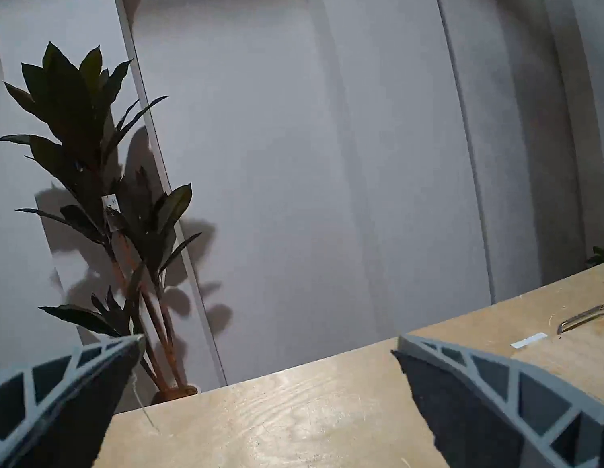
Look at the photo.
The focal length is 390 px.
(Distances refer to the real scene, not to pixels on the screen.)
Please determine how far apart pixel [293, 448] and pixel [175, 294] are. Around 1.29 m
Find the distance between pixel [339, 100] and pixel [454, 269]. Around 0.91 m
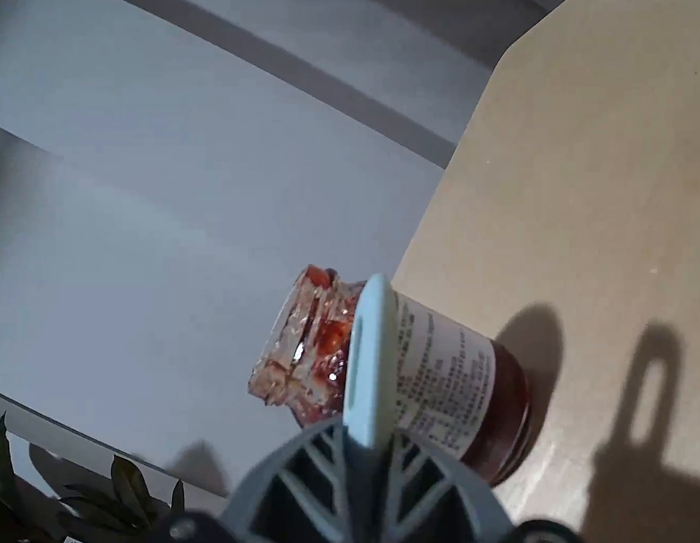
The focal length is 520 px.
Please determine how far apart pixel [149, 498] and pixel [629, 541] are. Around 1.60 m
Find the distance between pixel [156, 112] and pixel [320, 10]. Around 0.69 m
